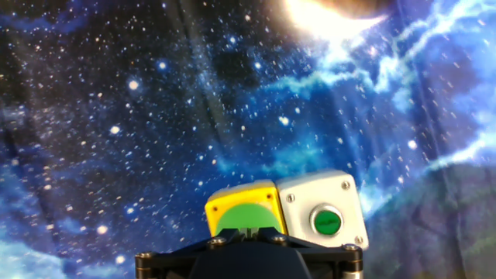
**Question:** Could a parallel gripper set to 3.6 cm close around the small green button?
**Answer:** yep

